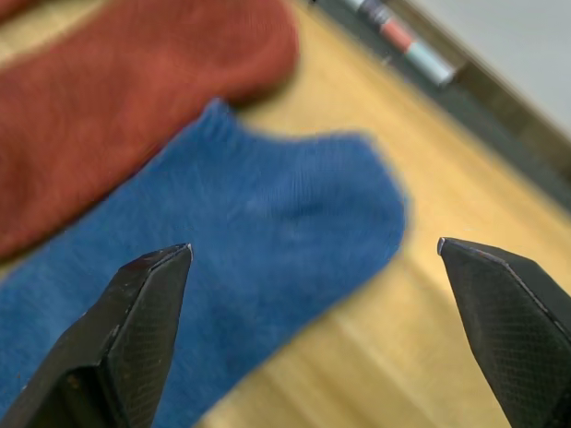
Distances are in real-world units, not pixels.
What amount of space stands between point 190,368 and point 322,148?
104 millimetres

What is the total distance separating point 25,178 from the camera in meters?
0.145

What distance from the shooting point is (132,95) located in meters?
0.174

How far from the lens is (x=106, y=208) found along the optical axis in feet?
0.480

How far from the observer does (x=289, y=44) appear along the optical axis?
193 millimetres

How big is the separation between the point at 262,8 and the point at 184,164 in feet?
0.344

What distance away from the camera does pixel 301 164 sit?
160 mm

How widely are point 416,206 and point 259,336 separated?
0.093 metres

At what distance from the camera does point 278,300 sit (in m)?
0.143

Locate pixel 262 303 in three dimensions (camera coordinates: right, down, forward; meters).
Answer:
(-0.009, 0.035, 0.141)

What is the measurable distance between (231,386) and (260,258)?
0.048 m

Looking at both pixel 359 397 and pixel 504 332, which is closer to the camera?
pixel 504 332

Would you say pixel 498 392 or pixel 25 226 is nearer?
pixel 498 392

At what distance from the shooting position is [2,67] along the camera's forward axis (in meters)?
0.168

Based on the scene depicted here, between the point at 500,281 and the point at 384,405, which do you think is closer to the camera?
the point at 500,281

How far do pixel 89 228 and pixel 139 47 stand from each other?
10.2 cm

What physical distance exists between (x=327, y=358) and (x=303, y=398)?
0.018 meters

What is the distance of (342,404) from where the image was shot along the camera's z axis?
137 millimetres

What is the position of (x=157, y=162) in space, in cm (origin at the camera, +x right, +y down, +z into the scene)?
(-5.5, -2.2, 15.5)

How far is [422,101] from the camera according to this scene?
0.197 meters

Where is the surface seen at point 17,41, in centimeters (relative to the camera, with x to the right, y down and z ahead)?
(-14.0, -9.0, 18.5)
